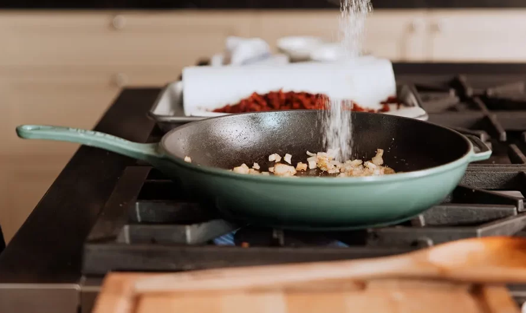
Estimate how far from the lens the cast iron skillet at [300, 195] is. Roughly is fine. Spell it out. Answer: thirty-one inches
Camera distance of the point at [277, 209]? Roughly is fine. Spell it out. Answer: thirty-one inches
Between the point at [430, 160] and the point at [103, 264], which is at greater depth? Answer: the point at [430, 160]
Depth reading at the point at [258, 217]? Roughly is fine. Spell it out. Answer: thirty-two inches
